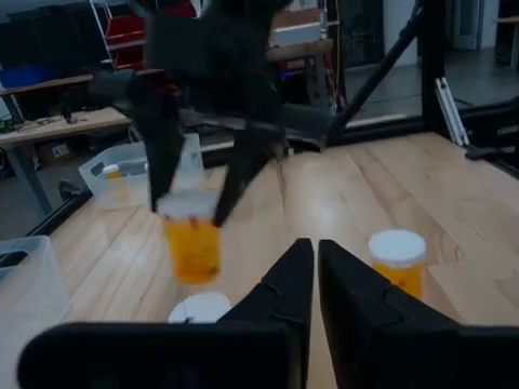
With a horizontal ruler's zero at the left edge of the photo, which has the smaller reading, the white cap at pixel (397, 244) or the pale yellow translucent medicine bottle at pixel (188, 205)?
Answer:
The pale yellow translucent medicine bottle.
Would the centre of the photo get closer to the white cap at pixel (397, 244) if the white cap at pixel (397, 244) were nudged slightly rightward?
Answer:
No.
